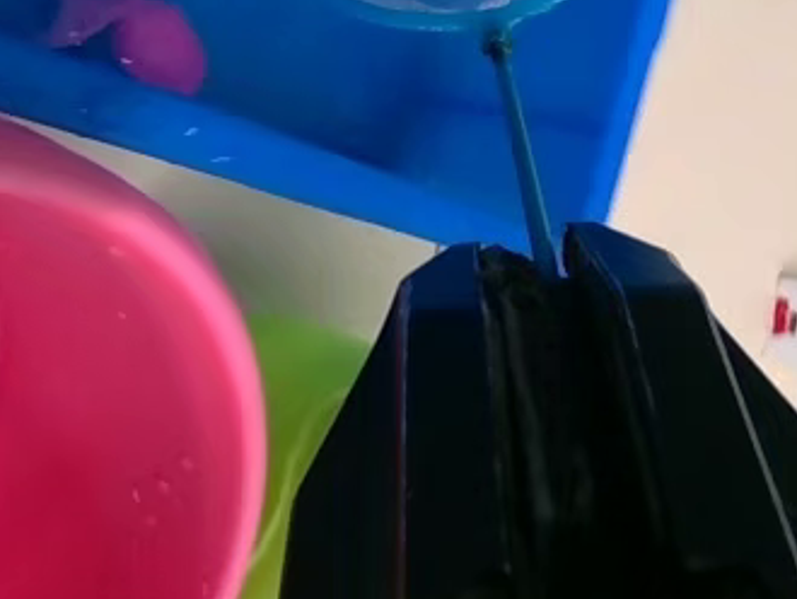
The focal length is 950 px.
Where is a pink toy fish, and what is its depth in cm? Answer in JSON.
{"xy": [160, 49], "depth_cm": 20.5}
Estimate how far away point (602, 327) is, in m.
0.071
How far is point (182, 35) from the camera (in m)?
0.209
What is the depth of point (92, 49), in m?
0.197
